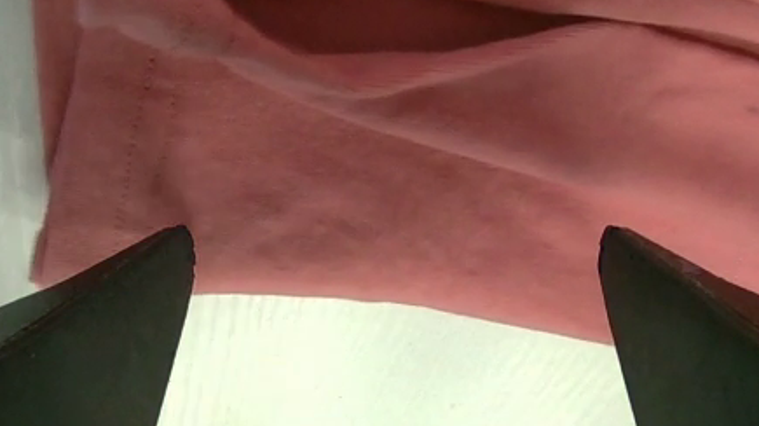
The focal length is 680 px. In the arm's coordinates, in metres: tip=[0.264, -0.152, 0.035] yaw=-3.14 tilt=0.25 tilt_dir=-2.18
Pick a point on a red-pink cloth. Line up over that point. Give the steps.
Red-pink cloth: pixel (435, 4)
Going straight down, the gripper lands at: (371, 171)
Gap right in the image ≈ 0.015 m
Gap up in the image ≈ 0.045 m
Image right, in the arm's axes = (cos(yaw), sin(yaw)) = (cos(-3.14), sin(-3.14)) = (-1.000, -0.002)
Image up, in the arm's axes = (-sin(yaw), cos(yaw)) = (0.002, -1.000)
Move = gap right * image right + gap up * image up = 0.015 * (-1.000, -0.002) + 0.045 * (0.002, -1.000) = (-0.015, -0.045) m
New position = tip + move = (0.264, -0.152) + (-0.015, -0.045) = (0.249, -0.197) m
Distance to move = sqrt((-0.015)^2 + (-0.045)^2) = 0.047 m
Lined up before moving (within 0.02 m)? 0.047 >= 0.02, so no
